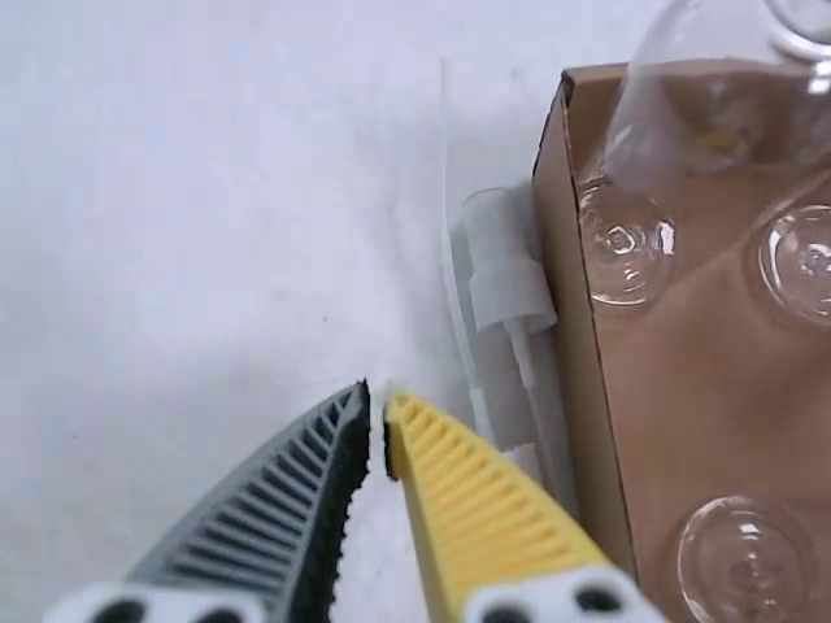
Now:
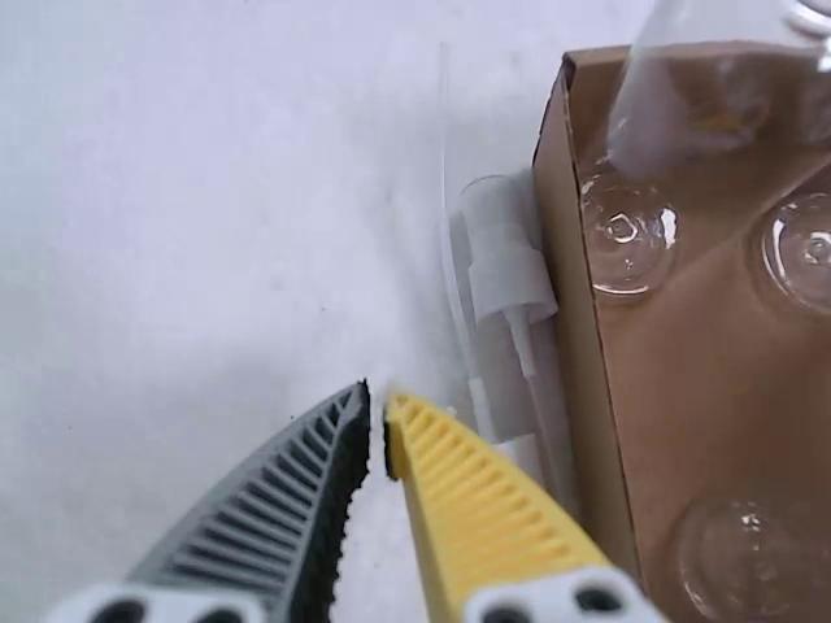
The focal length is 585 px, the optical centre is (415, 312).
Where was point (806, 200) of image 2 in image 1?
[803, 212]
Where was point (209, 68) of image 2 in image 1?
[215, 81]
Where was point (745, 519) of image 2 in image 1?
[744, 528]
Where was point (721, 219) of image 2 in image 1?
[718, 232]
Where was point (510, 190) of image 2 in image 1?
[511, 202]
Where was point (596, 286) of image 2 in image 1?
[595, 296]
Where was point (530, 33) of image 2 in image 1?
[530, 48]
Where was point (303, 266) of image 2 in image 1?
[306, 276]
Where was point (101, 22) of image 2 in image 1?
[110, 36]
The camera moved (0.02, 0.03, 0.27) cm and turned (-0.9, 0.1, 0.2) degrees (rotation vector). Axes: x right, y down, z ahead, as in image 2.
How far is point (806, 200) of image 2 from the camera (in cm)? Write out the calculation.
In image 1: (803, 212)
Lens distortion: small
Corrected for the turn = (803, 212) rotated by (0.9, -0.1, -0.2) degrees = (802, 201)
Parallax in x = 802 - 806 = -4 px, too small to triangulate
Estimated depth ≈ 18.4 cm
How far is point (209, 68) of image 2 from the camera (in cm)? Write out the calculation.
In image 1: (215, 81)
Lens distortion: small
Corrected for the turn = (215, 81) rotated by (0.9, -0.1, -0.2) degrees = (212, 71)
Parallax in x = 212 - 209 = 3 px, too small to triangulate
Estimated depth ≈ 20.4 cm
